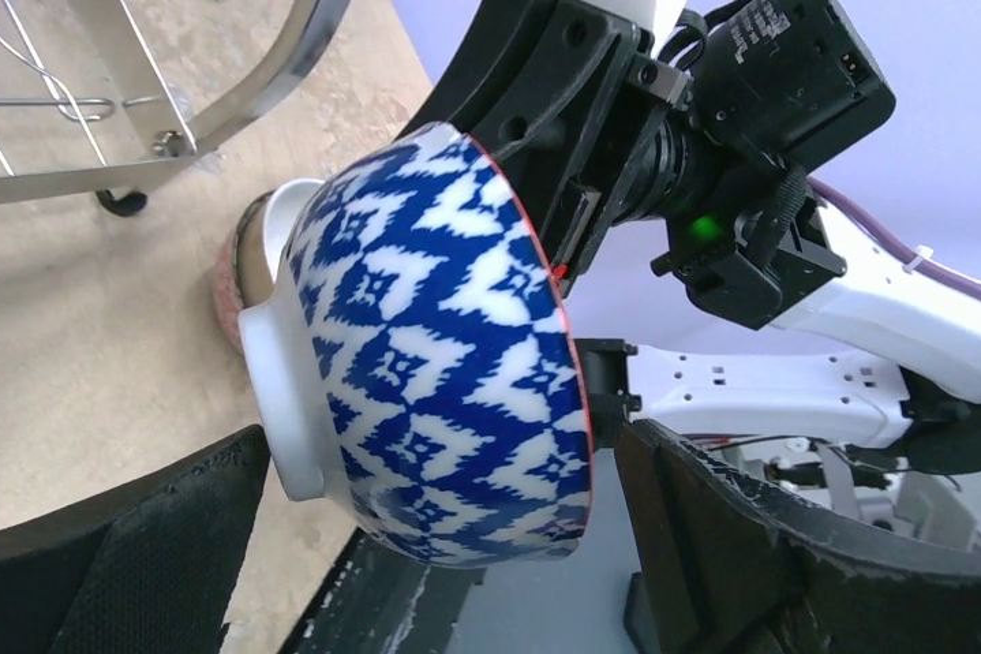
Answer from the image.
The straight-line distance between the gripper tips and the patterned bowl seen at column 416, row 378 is 4.6 centimeters.
